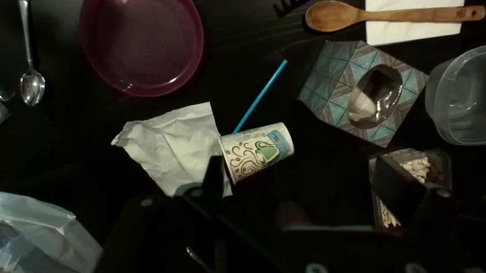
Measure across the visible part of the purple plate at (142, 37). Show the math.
Physical size ≈ 18.5 cm
Edges: (82, 48), (202, 48)
Size in the image = 202 − 82 = 120 px
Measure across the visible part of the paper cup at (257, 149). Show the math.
Physical size ≈ 6.7 cm
Edges: (251, 129), (264, 168)
Size in the image = √((264 − 251)² + (168 − 129)²) = 41 px
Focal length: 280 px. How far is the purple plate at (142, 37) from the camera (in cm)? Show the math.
Depth = focal length × physical size ÷ size in the image = 280 × 18.5 ÷ 120 = 43.2 cm
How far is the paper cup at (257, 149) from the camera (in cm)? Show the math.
Depth = focal length × physical size ÷ size in the image = 280 × 6.7 ÷ 41 = 45.8 cm
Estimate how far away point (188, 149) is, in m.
0.504
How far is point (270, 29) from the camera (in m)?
0.455
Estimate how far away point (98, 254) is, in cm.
34.1
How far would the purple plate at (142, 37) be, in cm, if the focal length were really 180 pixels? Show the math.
Depth = focal length × physical size ÷ size in the image = 180 × 18.5 ÷ 120 = 27.8 cm
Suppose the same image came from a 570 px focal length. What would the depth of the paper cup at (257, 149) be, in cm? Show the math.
Depth = focal length × physical size ÷ size in the image = 570 × 6.7 ÷ 41 = 93.1 cm
